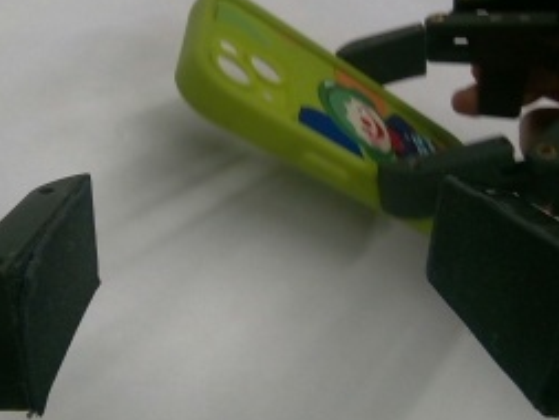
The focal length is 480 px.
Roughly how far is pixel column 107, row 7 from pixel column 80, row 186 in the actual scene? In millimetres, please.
approximately 185 millimetres
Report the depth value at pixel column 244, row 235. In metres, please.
approximately 0.212 metres
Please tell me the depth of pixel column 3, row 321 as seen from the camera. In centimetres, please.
approximately 6.0 centimetres
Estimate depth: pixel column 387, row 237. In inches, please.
approximately 10.2 inches
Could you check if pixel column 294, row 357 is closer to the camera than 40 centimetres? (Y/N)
Y
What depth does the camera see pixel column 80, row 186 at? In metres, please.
approximately 0.083 metres
